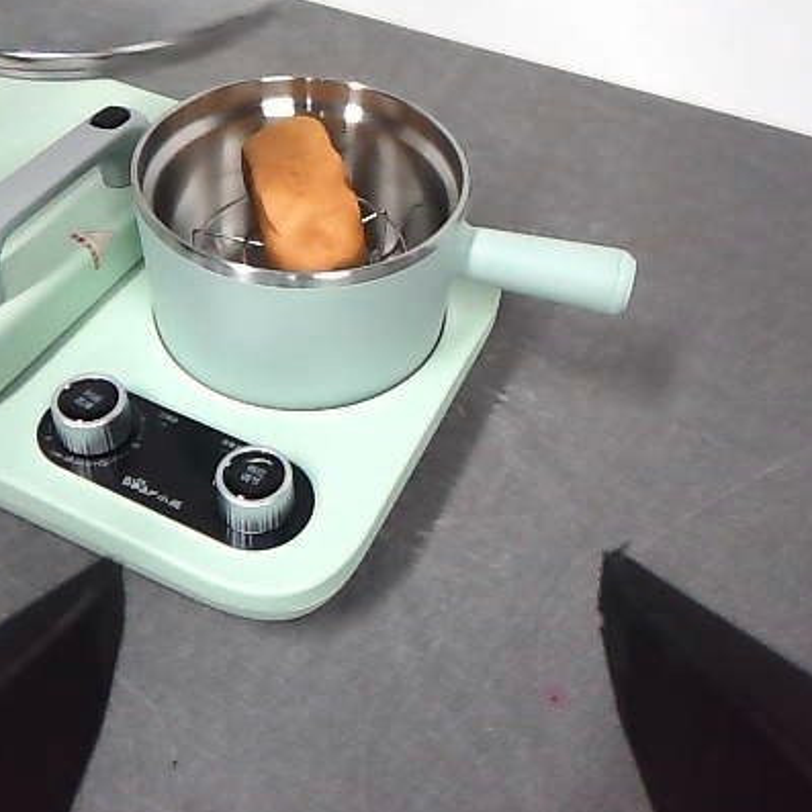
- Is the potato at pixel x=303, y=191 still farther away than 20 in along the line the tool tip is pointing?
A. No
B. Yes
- A
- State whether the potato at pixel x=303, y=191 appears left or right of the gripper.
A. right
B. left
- B
